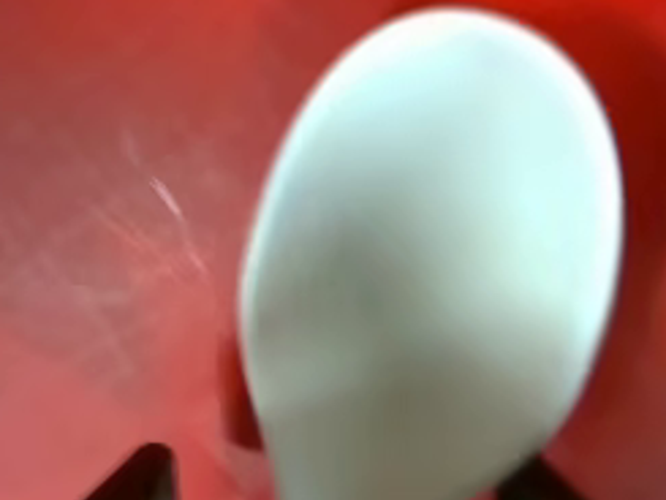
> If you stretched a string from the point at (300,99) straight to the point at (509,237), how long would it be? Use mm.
About 24 mm.
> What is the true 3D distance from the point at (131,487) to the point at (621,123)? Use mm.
About 55 mm.
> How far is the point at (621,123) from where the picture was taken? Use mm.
About 78 mm.
